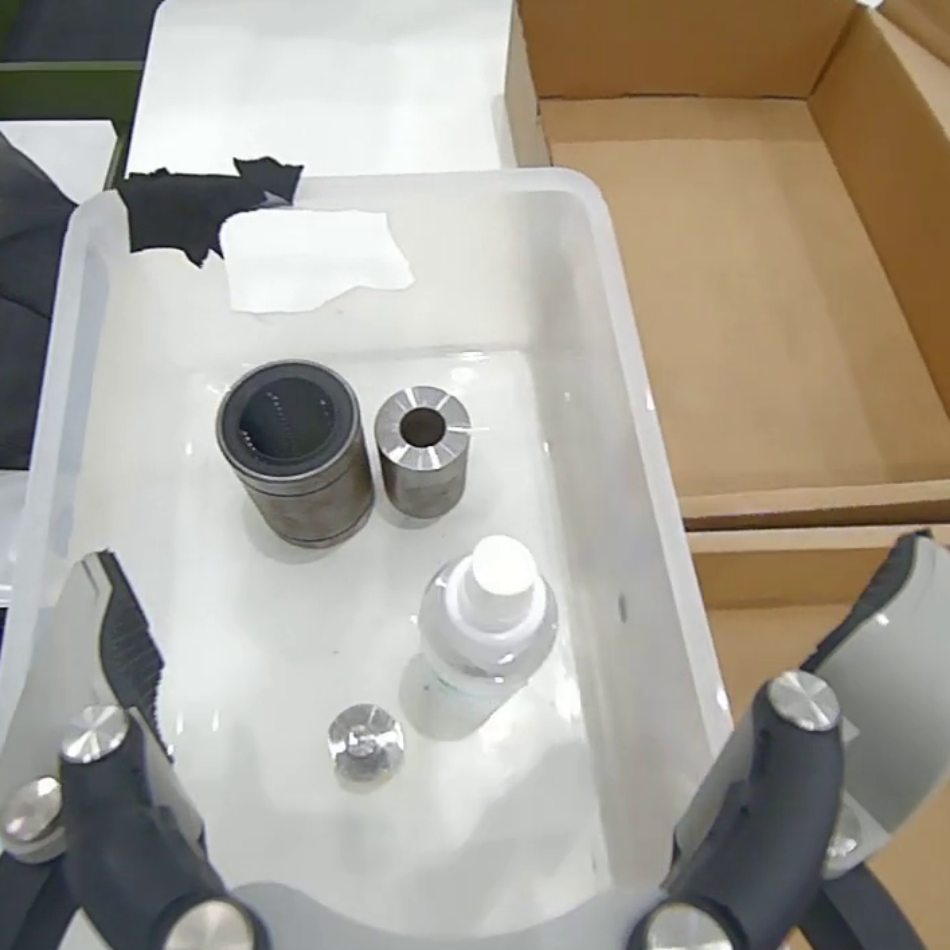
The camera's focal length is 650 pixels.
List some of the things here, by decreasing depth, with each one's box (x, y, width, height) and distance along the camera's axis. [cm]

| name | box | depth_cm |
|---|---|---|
| dark metal cylinder | [216, 361, 158, 187] | 27.0 |
| silver metal cylinder | [375, 386, 95, 134] | 26.4 |
| small metal cap | [328, 704, 76, 82] | 20.8 |

